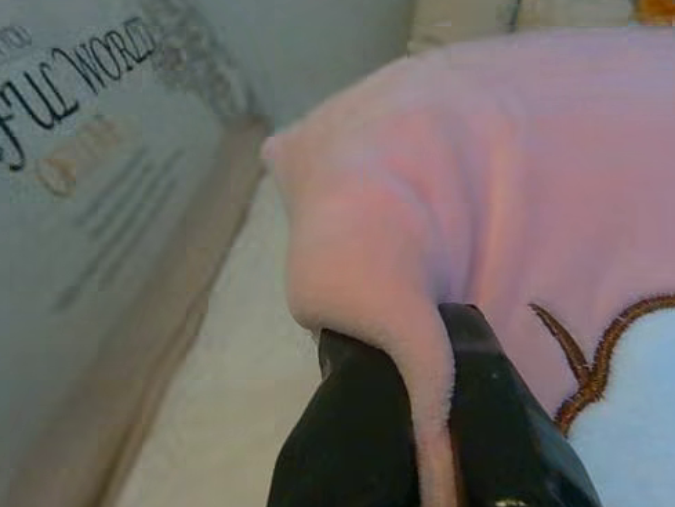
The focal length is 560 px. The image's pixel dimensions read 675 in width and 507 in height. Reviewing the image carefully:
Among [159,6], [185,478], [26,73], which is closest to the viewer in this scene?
[185,478]

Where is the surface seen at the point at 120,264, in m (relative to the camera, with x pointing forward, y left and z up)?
(0.590, 0.223, -0.012)

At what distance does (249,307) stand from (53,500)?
285 mm

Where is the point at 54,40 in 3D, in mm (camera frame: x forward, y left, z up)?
(629, 307, 231)

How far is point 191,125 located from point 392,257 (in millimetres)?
848

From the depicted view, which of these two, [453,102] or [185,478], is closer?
[453,102]

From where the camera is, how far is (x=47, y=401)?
0.45 metres

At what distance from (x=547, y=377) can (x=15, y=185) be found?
1.673ft

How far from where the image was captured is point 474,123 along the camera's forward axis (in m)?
0.12

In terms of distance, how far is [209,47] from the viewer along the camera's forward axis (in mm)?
1072

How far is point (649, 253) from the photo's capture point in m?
0.11

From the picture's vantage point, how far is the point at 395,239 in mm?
86

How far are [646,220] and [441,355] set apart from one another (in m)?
0.07

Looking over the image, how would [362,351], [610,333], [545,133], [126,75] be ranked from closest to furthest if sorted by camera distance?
[362,351] → [610,333] → [545,133] → [126,75]

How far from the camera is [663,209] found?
0.12 metres

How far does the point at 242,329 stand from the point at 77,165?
23.6 centimetres

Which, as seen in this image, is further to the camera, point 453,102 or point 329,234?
point 453,102

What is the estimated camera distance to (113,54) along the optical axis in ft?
2.43

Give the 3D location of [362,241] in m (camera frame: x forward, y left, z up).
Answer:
(0.082, -0.004, 0.002)

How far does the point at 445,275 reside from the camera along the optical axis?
0.09 meters

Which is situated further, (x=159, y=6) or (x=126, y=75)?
(x=159, y=6)

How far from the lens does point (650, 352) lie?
9.9 centimetres

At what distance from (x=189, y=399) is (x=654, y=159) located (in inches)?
19.28
